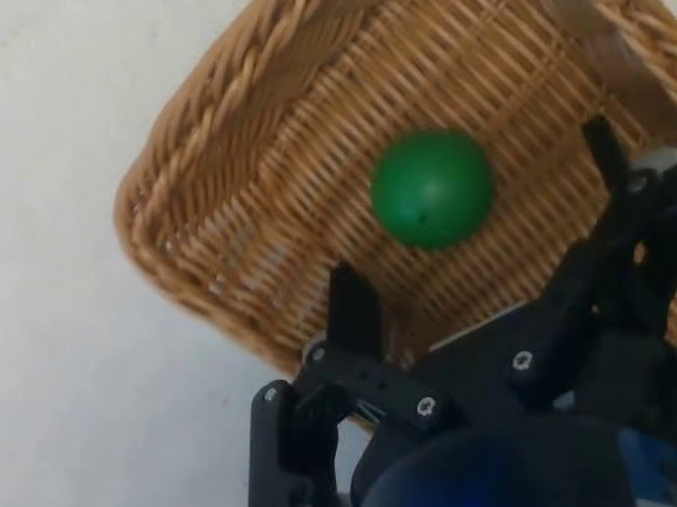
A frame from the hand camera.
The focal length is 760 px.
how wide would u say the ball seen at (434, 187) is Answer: 4 cm
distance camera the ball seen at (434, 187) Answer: 26 cm
